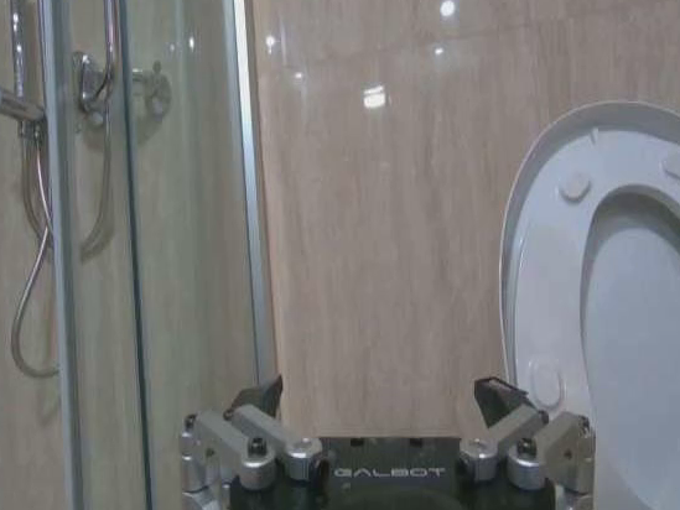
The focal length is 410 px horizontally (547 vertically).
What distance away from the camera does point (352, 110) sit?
0.867m

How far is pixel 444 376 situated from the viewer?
2.551ft

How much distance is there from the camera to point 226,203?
2.607 feet

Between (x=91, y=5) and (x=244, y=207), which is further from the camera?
(x=244, y=207)

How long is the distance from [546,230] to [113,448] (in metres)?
0.567

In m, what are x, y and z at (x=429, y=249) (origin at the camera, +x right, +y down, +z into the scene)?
(0.181, -0.009, 0.811)

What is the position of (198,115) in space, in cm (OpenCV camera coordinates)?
(-24.7, -18.4, 72.5)

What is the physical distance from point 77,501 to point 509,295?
52.1cm

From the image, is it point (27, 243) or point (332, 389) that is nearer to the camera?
point (332, 389)

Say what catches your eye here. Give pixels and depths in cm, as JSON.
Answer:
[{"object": "lid", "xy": [658, 371], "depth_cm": 49.4}]

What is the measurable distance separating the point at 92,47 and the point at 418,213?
22.54 inches

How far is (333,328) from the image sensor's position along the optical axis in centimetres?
82.6

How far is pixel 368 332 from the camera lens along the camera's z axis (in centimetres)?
81.2

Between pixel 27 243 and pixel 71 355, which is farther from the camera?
pixel 27 243

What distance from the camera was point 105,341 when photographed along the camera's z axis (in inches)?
17.82

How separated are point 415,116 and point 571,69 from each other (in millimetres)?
329

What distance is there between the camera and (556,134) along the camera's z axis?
0.585 m

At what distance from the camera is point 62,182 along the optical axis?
16.80 inches
